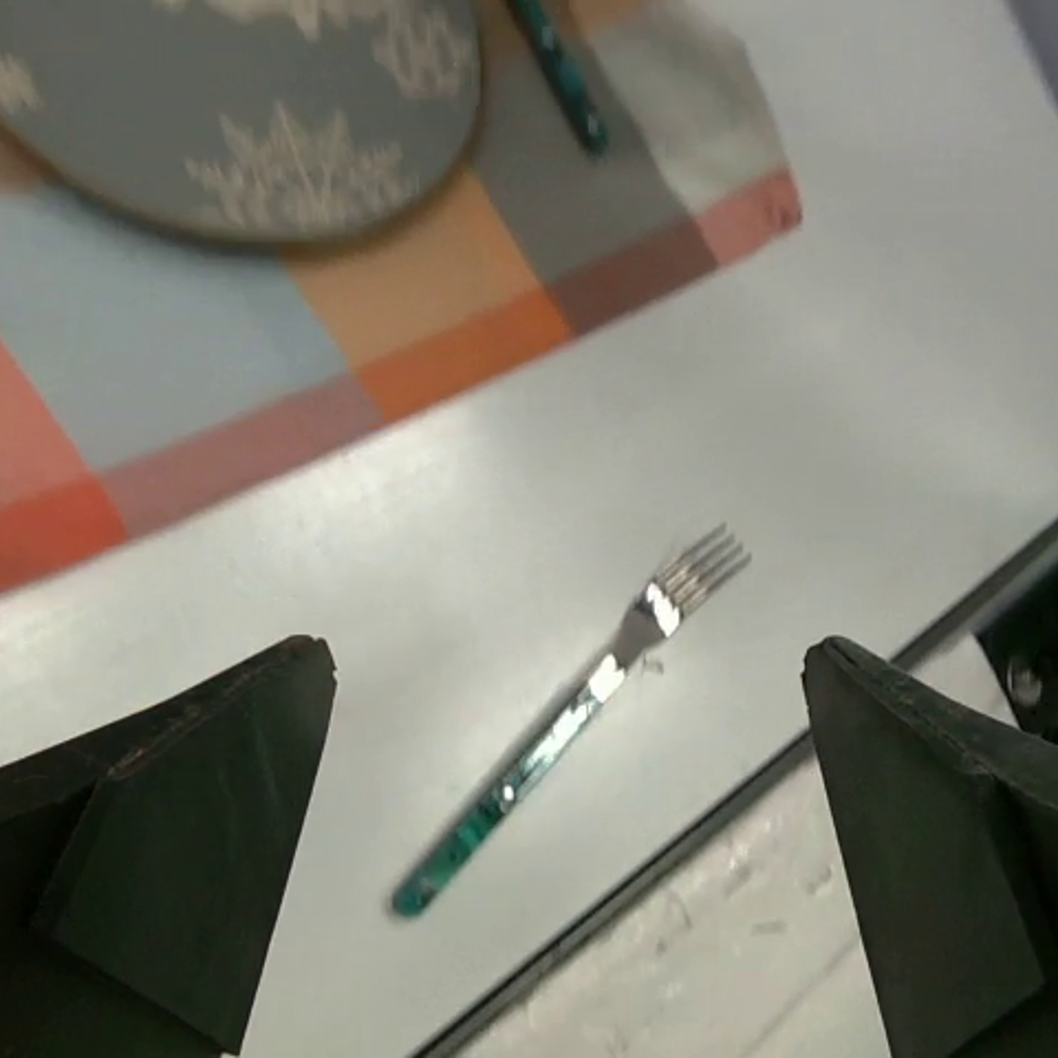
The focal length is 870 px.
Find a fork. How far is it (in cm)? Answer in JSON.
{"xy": [686, 583], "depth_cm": 41.3}
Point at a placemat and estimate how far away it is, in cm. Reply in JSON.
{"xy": [102, 375], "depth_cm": 30.3}
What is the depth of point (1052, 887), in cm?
6.7
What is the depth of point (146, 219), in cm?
31.1
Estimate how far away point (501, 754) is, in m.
0.355
